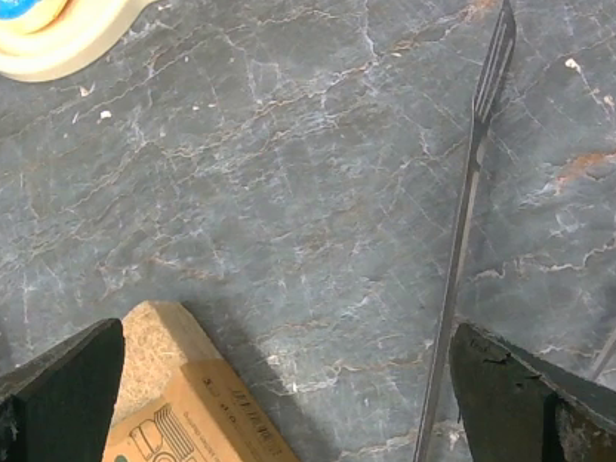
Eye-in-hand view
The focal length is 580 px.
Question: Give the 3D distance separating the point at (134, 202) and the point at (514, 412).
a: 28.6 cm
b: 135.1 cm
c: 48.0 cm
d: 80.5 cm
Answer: a

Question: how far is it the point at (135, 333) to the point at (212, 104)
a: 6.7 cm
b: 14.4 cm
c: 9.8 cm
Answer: b

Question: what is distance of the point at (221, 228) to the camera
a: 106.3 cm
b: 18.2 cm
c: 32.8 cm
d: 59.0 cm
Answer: c

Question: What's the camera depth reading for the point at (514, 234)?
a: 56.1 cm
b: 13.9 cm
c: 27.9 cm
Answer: c

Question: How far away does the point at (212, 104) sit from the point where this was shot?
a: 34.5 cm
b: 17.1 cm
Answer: a

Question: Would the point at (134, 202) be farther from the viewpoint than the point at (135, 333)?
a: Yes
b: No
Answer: a

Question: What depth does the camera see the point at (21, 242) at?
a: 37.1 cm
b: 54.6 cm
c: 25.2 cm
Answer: a

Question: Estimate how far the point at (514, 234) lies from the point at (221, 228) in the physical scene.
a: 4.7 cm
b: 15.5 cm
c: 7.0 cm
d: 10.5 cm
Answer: b

